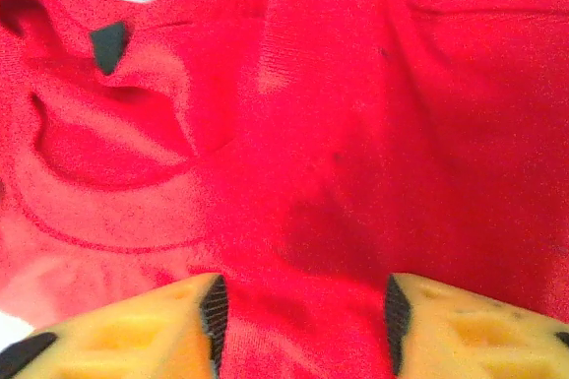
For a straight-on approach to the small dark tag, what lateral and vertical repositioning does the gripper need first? 6.7 cm left / 4.7 cm up.
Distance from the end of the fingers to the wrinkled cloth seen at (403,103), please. 5.4 cm.
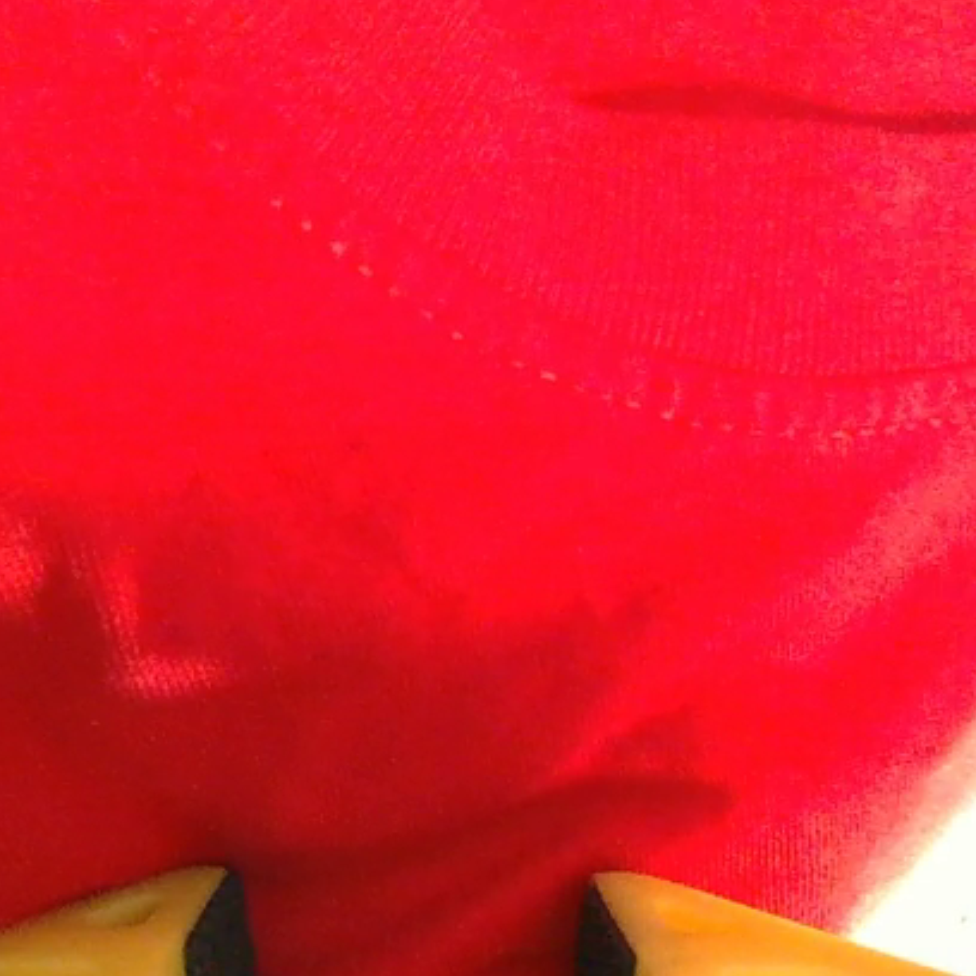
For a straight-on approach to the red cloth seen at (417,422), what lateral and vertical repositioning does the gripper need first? 0.1 cm right / 4.5 cm up.
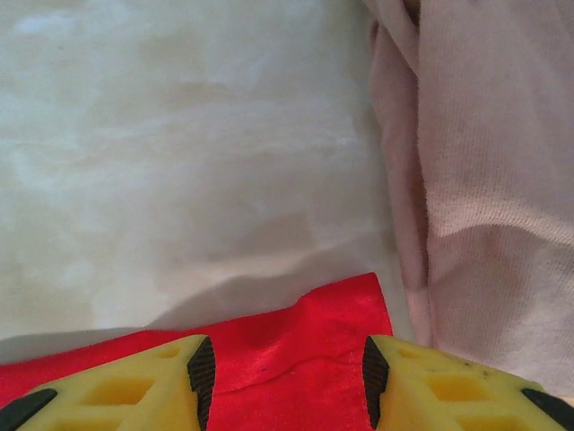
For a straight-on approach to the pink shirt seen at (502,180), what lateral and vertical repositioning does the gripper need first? 5.1 cm right / 4.4 cm up.
